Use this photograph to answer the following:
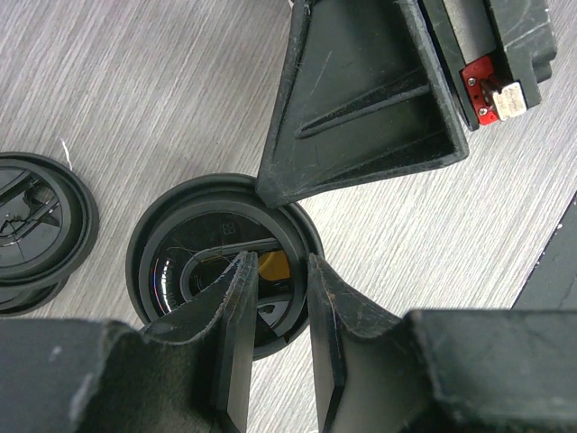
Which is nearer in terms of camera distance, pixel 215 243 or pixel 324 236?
pixel 215 243

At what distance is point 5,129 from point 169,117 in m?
0.111

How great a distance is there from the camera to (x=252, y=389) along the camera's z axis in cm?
28.4

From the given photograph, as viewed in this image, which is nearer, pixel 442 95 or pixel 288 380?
pixel 442 95

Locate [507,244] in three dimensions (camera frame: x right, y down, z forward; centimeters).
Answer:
(18.7, 2.3, 30.1)

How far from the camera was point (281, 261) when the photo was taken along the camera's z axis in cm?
15.3

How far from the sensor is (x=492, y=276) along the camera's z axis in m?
0.302

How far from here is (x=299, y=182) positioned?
137 millimetres

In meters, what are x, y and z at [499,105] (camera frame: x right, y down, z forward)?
(0.057, -0.031, 0.095)

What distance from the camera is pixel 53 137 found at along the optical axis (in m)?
0.248

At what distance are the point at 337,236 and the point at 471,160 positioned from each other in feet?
0.422

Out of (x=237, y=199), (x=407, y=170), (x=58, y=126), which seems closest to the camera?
(x=407, y=170)

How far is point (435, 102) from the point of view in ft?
0.358

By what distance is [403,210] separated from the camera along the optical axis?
0.286m

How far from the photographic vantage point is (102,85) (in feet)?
0.815

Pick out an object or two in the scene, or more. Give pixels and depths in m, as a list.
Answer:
- lid (180, 239): 0.152 m

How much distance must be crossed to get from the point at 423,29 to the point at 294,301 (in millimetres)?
110

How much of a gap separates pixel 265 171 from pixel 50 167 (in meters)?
0.177
